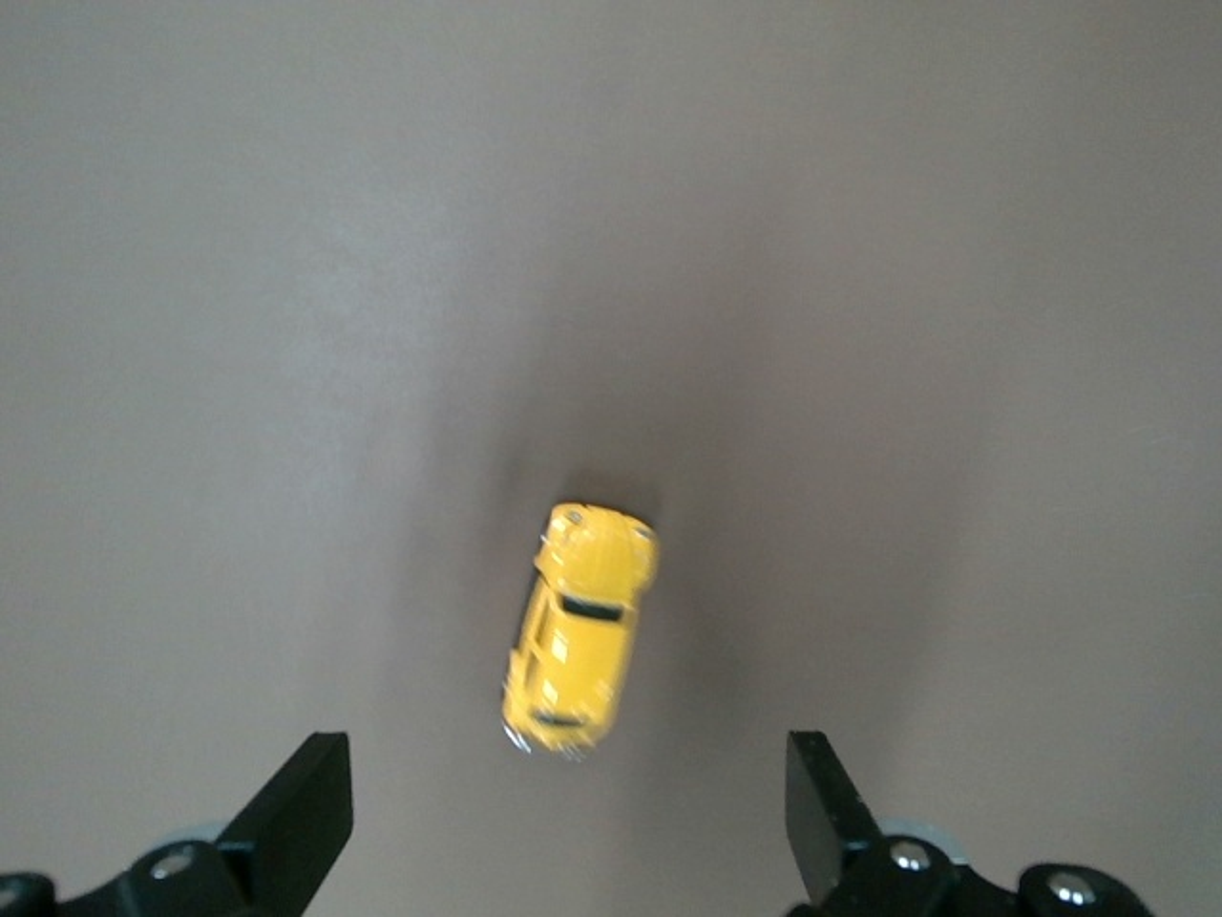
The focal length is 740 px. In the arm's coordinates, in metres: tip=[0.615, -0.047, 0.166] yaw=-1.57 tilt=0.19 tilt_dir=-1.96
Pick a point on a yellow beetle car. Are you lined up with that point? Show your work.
Yellow beetle car: at (596, 562)
Going straight down, the gripper lands at: (529, 553)
Gap right in the picture ~ 0.025 m
Gap up in the picture ~ 0.003 m
Picture right, in the arm's axes = (cos(yaw), sin(yaw)) = (cos(-1.57), sin(-1.57)) = (0.001, -1.000)
Picture up, in the arm's axes = (-sin(yaw), cos(yaw)) = (1.000, 0.001)
Move = gap right * picture right + gap up * picture up = 0.025 * (0.001, -1.000) + 0.003 * (1.000, 0.001) = (0.003, -0.025) m
Goal = tip + move = (0.615, -0.047) + (0.003, -0.025) = (0.618, -0.072) m
Distance to move = sqrt(0.003**2 + (-0.025)**2) = 0.025 m
Lined up (within 0.02 m)? 0.025 >= 0.02, so no
